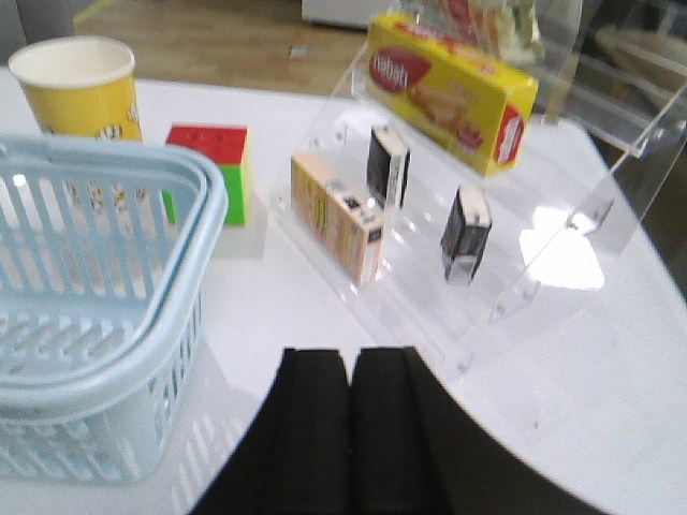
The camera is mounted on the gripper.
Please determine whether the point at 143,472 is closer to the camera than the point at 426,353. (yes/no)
Yes.
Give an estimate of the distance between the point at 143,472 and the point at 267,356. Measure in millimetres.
Estimated: 147 millimetres.
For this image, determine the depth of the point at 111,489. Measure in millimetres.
Roughly 394 millimetres.
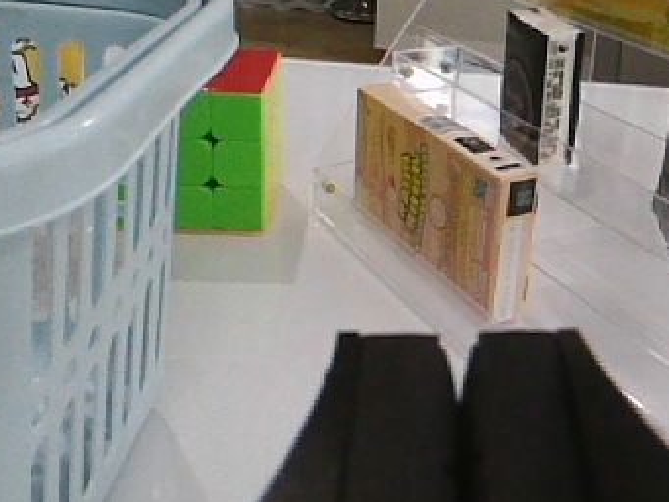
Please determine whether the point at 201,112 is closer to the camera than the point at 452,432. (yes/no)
No.
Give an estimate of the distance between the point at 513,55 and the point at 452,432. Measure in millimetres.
Estimated: 437 millimetres.
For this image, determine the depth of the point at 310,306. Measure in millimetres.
Roughly 527 millimetres.
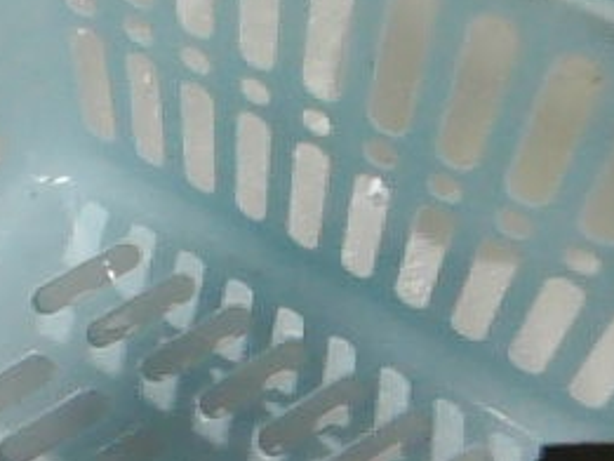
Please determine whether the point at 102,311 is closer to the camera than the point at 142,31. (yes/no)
No.
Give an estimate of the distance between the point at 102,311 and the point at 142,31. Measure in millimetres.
Estimated: 103 millimetres.
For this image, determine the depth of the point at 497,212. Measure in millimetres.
Roughly 290 millimetres.
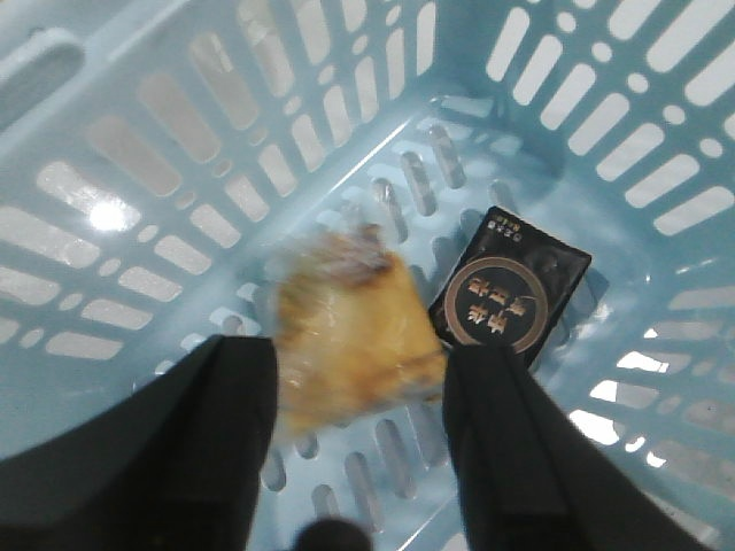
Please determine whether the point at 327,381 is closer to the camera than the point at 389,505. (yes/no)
Yes.
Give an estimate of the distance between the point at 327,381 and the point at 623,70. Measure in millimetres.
Estimated: 176 millimetres.
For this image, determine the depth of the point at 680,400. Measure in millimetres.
Roughly 209 millimetres.
